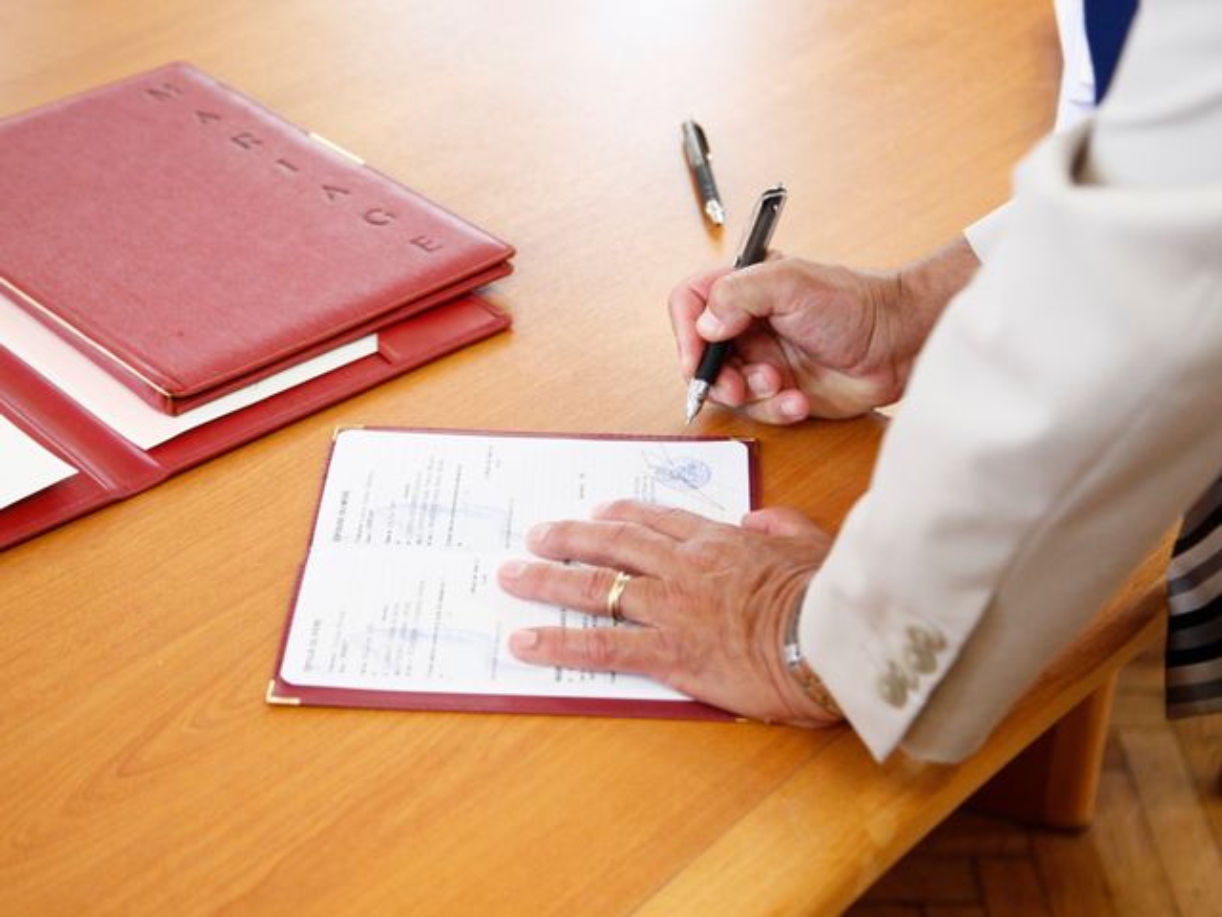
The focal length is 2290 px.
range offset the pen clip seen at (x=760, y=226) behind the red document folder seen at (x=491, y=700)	0.20 meters
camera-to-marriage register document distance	1.11 meters
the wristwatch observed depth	1.04 meters
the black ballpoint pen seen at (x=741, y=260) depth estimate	1.24 meters
